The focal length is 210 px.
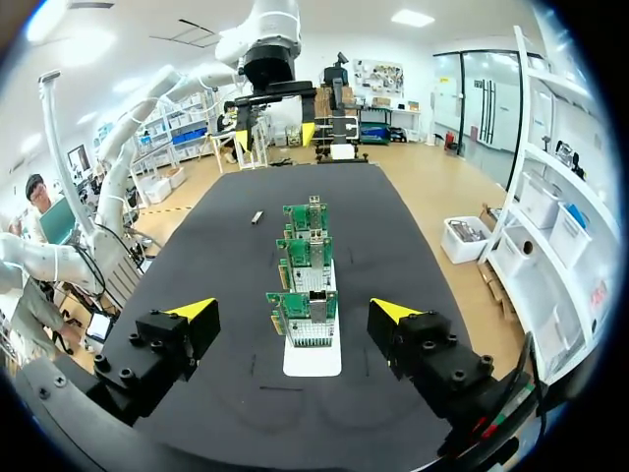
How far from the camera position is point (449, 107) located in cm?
298.5

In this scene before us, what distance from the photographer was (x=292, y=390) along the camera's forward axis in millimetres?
215

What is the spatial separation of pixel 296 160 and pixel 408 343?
3.264m

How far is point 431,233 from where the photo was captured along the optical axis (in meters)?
1.533

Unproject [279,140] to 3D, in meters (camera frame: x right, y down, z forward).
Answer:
(-0.463, -1.760, 3.762)

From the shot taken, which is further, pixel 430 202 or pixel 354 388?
pixel 430 202

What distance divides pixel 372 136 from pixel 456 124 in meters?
1.946

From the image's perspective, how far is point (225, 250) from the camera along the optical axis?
46.5cm

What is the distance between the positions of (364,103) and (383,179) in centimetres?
366.9

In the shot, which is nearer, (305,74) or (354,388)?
(354,388)

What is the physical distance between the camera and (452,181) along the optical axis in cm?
224.8

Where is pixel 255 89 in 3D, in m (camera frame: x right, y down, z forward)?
(-0.082, -0.240, 0.289)

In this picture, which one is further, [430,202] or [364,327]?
[430,202]

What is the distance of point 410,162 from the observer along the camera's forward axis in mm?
2797

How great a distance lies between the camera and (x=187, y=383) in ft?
0.705

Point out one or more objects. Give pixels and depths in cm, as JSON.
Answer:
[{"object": "module", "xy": [257, 216], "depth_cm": 54.3}, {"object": "boards", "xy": [310, 313], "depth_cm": 19.0}]

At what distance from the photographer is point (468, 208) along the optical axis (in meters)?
1.747

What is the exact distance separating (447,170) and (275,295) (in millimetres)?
3377
